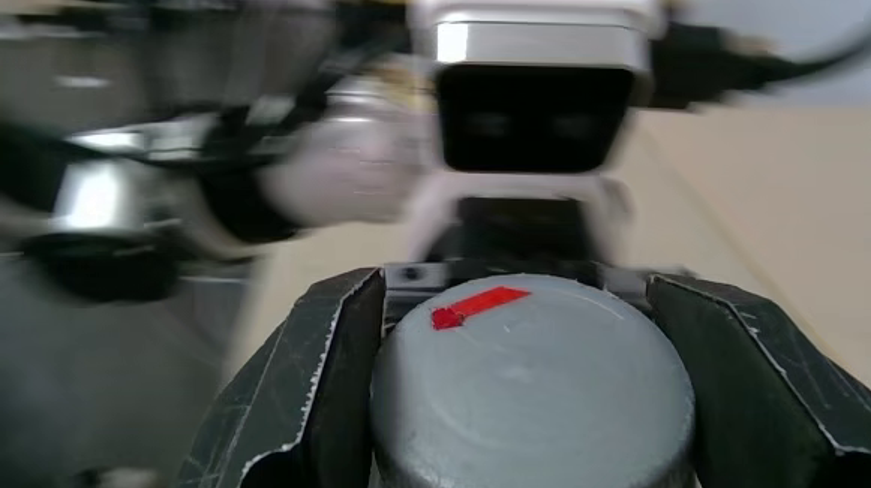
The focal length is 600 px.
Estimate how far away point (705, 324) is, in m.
0.082
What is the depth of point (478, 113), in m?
0.124
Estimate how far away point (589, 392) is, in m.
0.083
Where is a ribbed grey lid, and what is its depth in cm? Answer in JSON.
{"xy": [534, 422], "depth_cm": 7.9}
